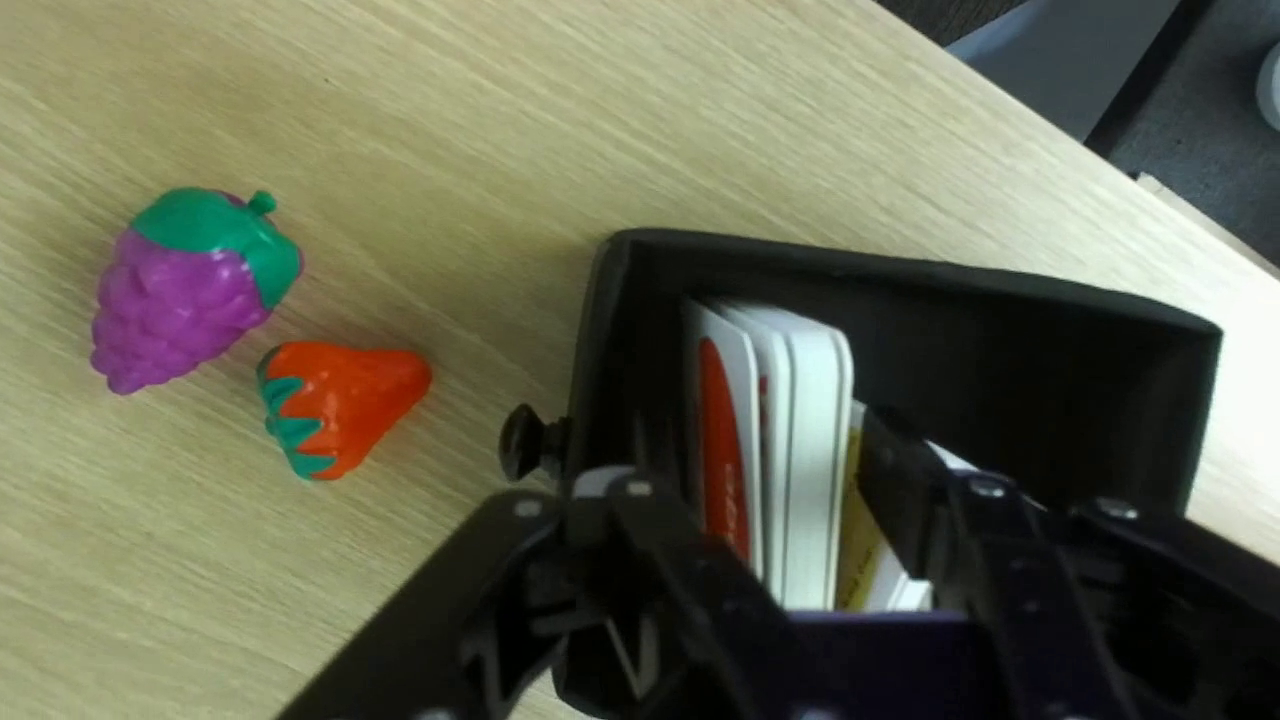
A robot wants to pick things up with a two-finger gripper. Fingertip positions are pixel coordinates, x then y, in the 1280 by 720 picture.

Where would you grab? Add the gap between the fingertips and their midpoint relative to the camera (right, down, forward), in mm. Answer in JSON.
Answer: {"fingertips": [[285, 510], [420, 288]], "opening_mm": 89, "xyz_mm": [-96, 13, 244]}

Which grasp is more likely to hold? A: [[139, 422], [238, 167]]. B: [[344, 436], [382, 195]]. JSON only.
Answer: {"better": "A", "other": "misses"}

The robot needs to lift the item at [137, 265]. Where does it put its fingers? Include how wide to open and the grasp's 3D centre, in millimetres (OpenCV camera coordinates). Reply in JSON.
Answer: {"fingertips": [[69, 324], [342, 279]], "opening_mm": 86, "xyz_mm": [-137, -20, 232]}

